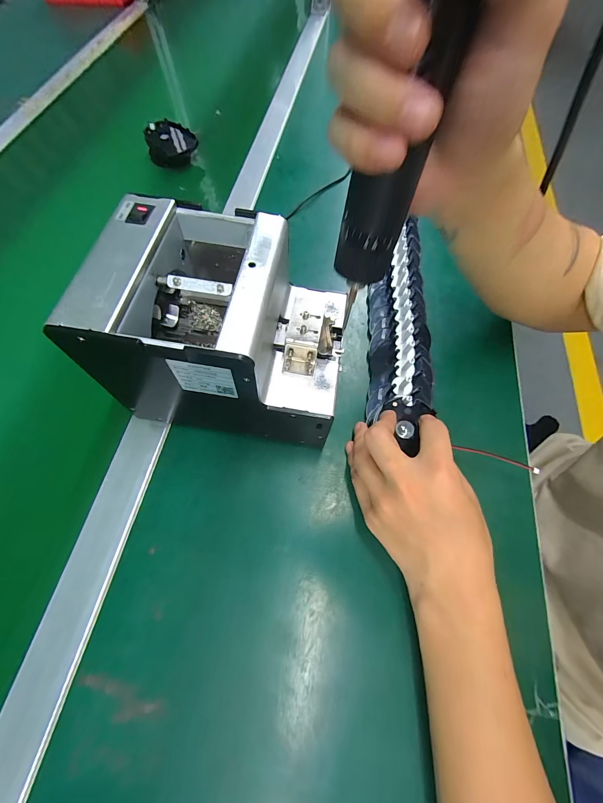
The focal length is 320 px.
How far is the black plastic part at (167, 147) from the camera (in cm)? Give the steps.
Endpoints: (145, 142), (198, 142)
Real size ≈ 8.2 cm
Size in the image = 198 - 145 = 53 px
Distance = focal length × real size / size in the image = 320 × 8.2 / 53 = 49.5 cm
